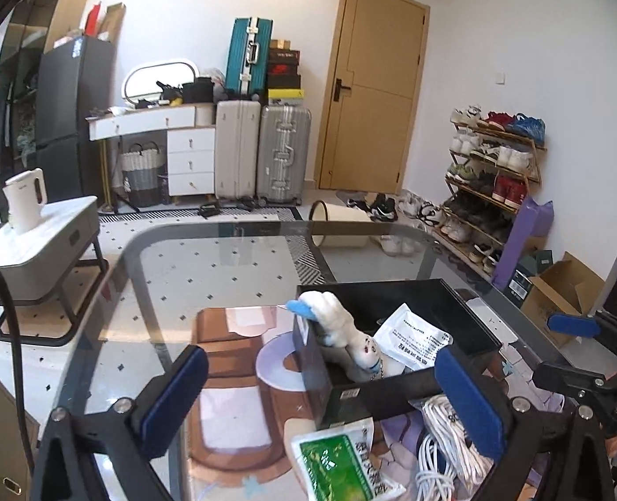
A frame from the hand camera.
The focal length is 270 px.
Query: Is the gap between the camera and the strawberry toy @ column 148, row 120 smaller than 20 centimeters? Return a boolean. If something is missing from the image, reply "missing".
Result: missing
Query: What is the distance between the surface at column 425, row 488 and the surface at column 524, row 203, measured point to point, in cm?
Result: About 152.5 centimeters.
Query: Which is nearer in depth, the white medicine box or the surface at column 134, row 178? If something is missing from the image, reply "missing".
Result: missing
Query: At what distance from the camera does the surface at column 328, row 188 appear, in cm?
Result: About 257.2 centimeters.
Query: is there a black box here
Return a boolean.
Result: True
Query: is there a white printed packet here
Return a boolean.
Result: True
